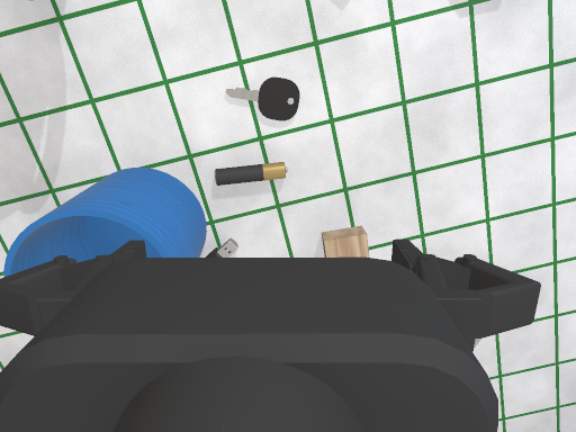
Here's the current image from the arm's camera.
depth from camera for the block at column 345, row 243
10.4 inches.
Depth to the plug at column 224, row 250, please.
10.5 inches.
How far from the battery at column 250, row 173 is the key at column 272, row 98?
1.9 inches.
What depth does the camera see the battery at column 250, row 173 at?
9.9 inches.
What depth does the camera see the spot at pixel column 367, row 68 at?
9.6 inches.
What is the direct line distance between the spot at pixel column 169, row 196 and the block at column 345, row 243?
4.5 inches.
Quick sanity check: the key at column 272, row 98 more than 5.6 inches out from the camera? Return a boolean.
True
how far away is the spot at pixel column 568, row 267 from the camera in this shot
11.6 inches.
